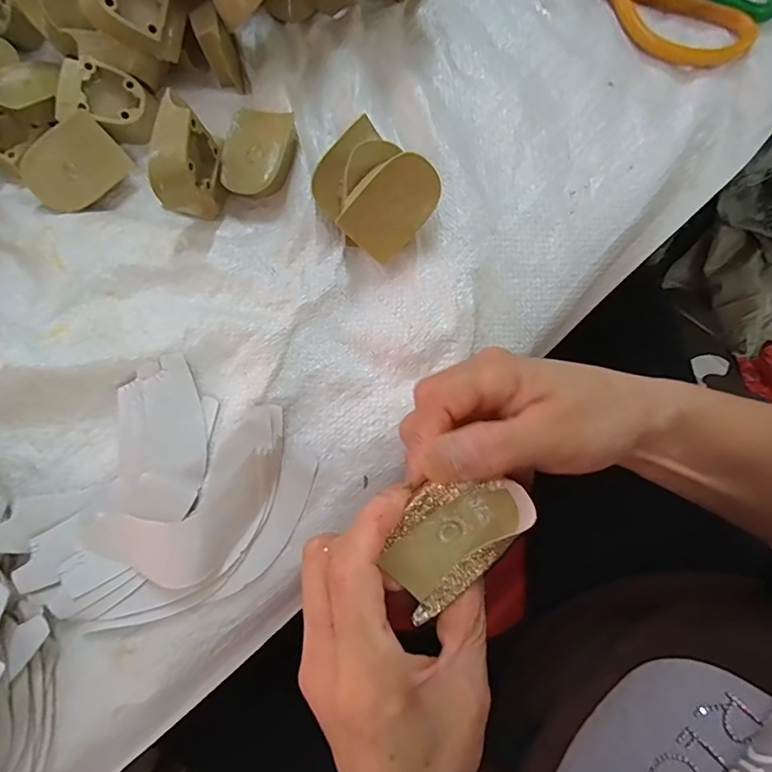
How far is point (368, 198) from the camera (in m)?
0.261
